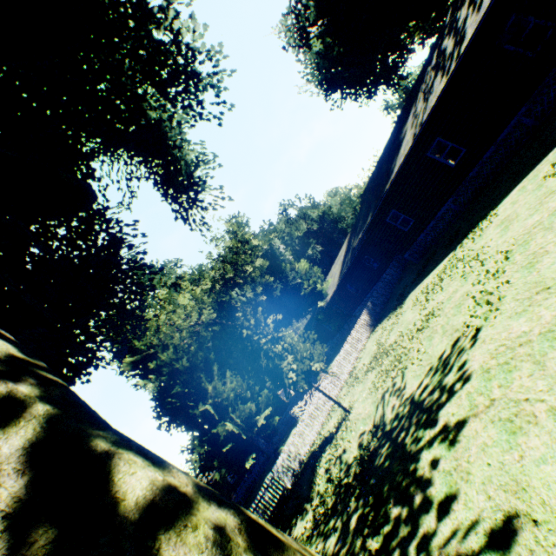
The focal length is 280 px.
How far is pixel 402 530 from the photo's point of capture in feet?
16.3

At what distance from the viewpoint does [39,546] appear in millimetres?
1392

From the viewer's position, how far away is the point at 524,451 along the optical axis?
3.68 meters

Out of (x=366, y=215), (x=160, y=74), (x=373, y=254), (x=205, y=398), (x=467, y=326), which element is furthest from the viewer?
(x=205, y=398)

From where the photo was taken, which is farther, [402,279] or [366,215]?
[402,279]

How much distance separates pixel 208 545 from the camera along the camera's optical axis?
163 centimetres

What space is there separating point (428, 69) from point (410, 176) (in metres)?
5.81

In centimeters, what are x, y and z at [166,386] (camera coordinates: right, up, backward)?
(-1156, -1120, -2878)

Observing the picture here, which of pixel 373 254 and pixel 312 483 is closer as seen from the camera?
pixel 312 483

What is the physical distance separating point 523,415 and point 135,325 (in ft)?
50.9

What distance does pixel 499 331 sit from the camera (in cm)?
586

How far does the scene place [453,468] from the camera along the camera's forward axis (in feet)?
15.5

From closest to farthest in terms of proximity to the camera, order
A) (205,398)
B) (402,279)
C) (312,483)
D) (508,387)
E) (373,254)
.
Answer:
(508,387), (312,483), (402,279), (373,254), (205,398)

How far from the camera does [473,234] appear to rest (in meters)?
11.7

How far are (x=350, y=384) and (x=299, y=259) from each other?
30.5m

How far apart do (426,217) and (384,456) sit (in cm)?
1517

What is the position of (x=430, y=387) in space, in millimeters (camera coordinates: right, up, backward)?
(4038, -2911, -7363)

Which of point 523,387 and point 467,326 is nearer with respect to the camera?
point 523,387

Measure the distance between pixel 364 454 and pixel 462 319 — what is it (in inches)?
208

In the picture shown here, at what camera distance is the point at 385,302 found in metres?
23.2

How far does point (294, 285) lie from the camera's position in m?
36.6

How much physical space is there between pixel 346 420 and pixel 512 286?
8.89 metres

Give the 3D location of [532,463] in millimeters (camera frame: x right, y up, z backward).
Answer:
(3187, -2318, -3475)
